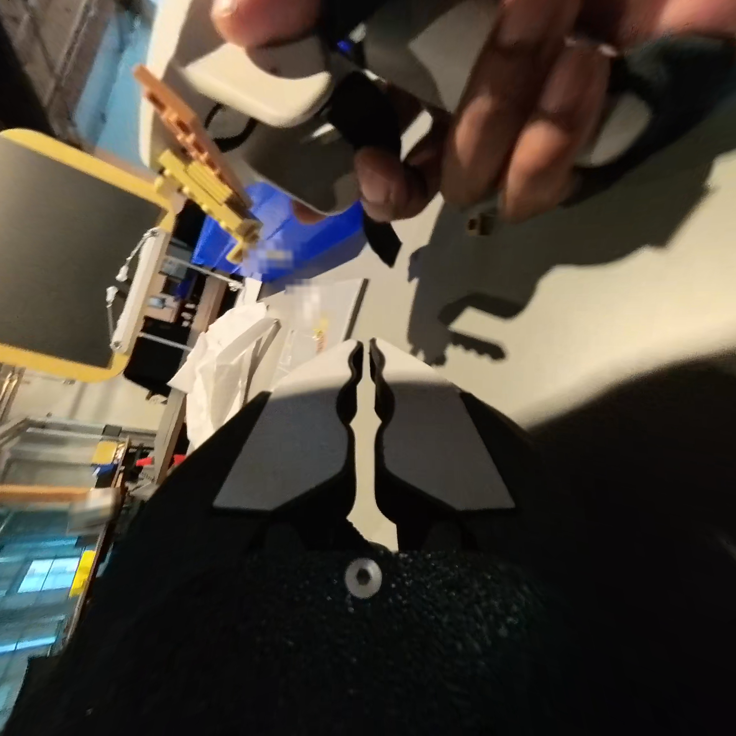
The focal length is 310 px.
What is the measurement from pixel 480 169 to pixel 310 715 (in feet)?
0.432

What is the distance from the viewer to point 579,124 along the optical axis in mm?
82

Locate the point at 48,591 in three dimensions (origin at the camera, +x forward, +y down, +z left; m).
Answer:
(4.862, 3.522, 5.025)

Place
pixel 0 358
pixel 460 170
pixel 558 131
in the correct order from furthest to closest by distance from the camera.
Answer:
1. pixel 0 358
2. pixel 460 170
3. pixel 558 131

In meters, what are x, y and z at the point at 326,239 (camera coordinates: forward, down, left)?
(0.301, -0.126, 0.040)

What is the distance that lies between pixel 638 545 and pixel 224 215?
163 millimetres

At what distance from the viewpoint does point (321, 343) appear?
0.268 meters

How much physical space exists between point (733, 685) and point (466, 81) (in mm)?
168

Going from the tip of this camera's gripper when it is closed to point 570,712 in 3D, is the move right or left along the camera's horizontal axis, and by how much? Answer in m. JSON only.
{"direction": "right", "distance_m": 0.025}

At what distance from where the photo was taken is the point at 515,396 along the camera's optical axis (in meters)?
0.123

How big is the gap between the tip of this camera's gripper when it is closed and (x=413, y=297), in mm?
65

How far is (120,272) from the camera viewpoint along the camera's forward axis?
0.500 meters

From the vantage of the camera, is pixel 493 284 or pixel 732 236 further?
pixel 493 284

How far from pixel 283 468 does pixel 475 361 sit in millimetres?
103

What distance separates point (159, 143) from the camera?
4.07 inches

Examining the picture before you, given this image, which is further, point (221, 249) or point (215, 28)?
point (221, 249)

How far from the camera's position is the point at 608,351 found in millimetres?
103

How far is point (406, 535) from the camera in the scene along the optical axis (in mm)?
142

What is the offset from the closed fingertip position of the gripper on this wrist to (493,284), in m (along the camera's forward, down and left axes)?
(0.003, -0.029, -0.060)

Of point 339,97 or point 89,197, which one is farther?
point 89,197

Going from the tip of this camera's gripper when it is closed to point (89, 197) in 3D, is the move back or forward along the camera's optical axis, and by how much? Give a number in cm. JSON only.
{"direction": "forward", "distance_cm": 33.6}

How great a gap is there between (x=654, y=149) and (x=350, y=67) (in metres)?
0.113

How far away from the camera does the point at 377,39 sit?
0.095 m

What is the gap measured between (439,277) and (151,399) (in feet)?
13.564

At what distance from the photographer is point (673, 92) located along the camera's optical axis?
0.266 ft

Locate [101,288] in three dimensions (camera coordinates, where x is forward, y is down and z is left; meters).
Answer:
(0.498, -0.129, 0.431)

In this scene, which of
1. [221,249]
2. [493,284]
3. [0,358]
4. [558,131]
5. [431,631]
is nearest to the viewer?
[431,631]
